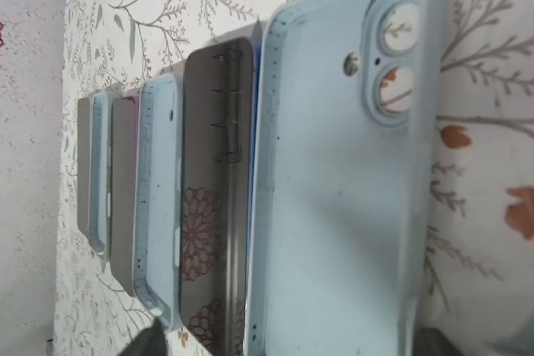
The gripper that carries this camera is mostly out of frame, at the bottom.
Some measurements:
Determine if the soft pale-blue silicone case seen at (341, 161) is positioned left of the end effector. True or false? false
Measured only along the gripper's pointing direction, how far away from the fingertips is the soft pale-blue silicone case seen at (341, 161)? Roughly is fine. About 5 cm along the axis.
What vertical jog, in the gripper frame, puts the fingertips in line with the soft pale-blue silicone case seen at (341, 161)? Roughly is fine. Go 3 cm up.
